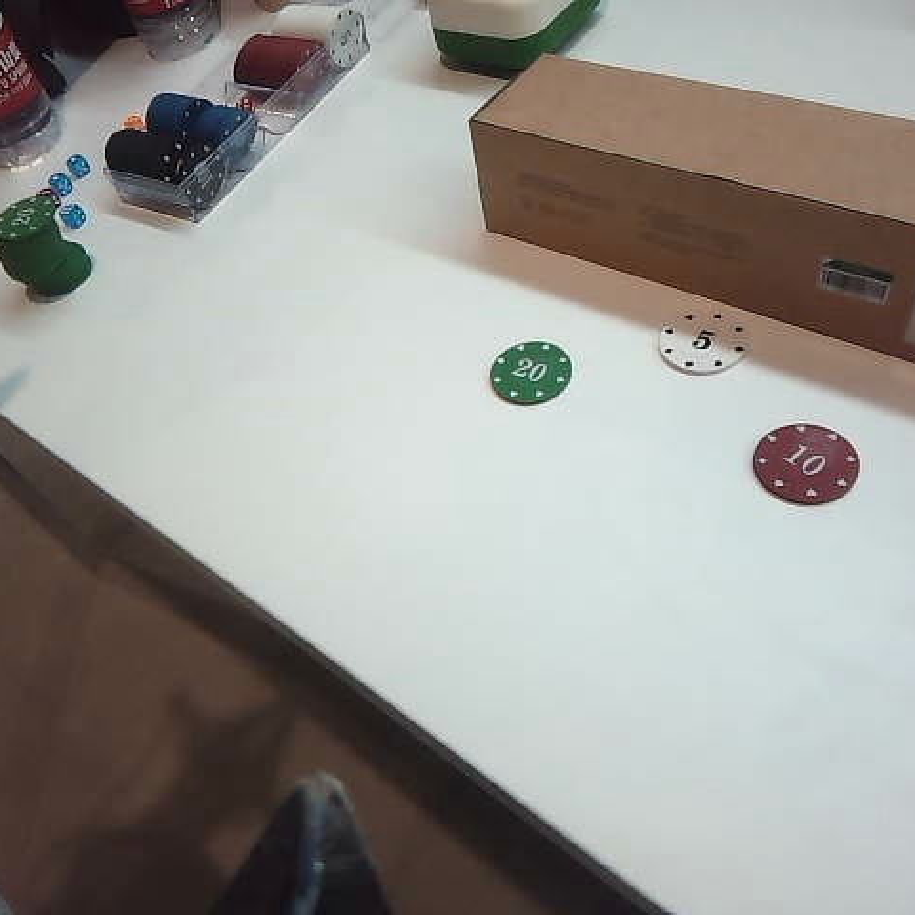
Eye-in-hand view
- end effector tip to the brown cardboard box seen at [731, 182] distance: 34.2 cm
